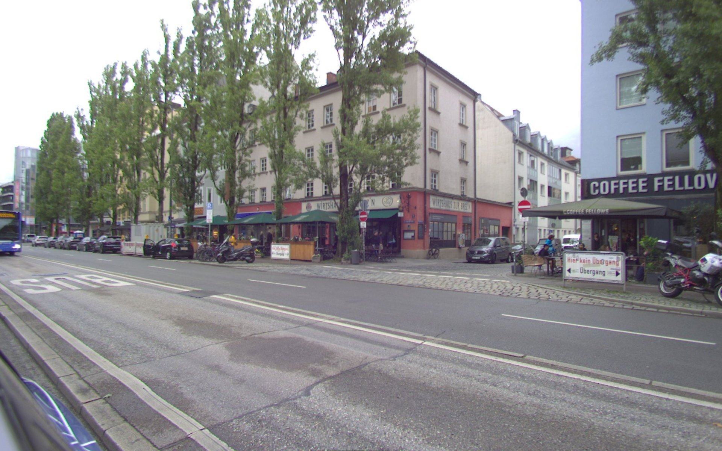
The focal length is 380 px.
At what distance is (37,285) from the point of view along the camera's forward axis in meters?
10.5

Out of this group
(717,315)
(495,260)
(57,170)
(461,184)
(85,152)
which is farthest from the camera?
(57,170)

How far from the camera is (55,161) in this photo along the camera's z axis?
231 ft

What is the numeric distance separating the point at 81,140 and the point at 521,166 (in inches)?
2510

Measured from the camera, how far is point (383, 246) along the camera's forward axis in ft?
82.6

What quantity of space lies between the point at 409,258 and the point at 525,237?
22667mm

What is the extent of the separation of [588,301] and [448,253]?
19.8 meters

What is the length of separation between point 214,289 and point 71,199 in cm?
7075

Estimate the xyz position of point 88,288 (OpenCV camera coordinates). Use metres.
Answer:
(-6.84, 1.61, 9.62)

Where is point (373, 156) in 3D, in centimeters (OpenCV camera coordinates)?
(86, -311, 1781)

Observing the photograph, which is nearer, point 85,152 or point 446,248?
point 446,248

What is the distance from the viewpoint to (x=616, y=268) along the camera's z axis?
986 cm

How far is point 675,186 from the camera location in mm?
16492

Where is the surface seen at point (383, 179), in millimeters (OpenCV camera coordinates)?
(1665, -2567, 22187)

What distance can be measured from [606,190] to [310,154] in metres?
22.4

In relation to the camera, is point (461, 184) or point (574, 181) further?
point (574, 181)

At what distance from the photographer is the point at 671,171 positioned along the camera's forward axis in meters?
16.6

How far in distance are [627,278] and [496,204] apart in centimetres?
2710

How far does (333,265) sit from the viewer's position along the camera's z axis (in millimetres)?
20499

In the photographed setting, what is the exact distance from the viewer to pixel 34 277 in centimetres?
1240

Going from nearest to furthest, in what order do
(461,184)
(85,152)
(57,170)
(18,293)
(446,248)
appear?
(18,293) < (446,248) < (461,184) < (85,152) < (57,170)

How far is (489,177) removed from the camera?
134 feet
